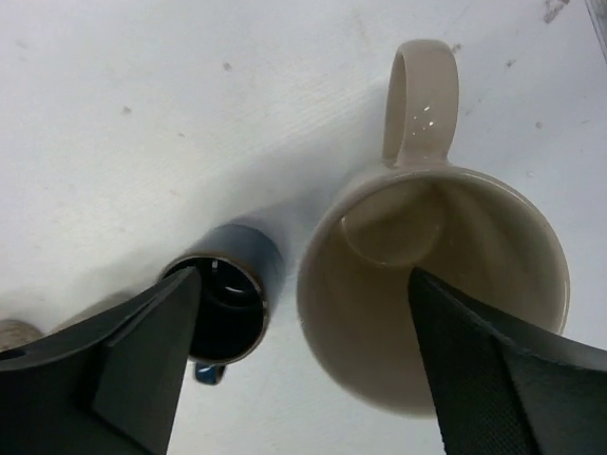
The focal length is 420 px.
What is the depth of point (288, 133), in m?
0.272
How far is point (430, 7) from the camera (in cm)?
24.9
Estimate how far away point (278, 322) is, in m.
0.300
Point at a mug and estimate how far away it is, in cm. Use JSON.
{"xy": [415, 210], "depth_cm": 27.1}
